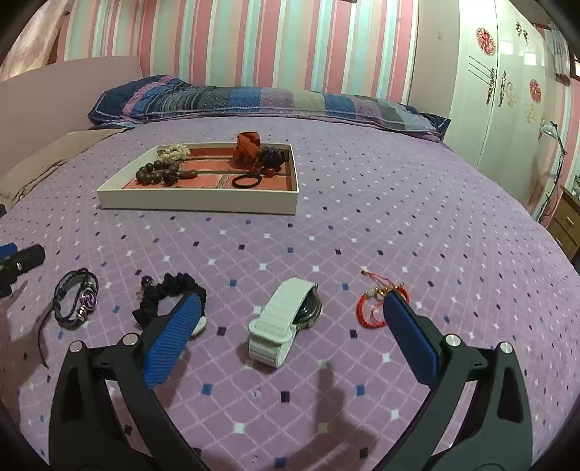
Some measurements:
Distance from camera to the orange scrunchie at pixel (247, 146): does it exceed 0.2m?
Yes.
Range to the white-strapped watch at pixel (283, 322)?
0.131m.
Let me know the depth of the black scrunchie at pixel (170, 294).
0.177m.
